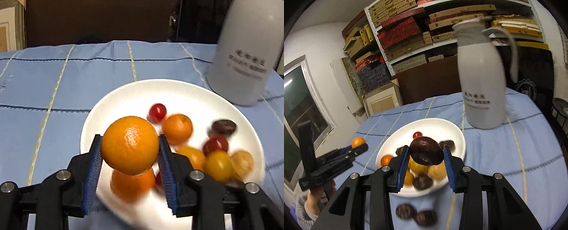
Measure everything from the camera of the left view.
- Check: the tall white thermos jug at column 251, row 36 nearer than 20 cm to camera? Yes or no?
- no
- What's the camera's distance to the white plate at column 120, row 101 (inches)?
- 11.6 in
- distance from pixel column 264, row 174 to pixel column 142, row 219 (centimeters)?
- 21.1 cm
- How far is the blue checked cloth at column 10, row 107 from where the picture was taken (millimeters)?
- 284 mm
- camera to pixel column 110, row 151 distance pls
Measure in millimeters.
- 102 mm
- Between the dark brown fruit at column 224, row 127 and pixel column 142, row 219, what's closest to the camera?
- pixel column 142, row 219
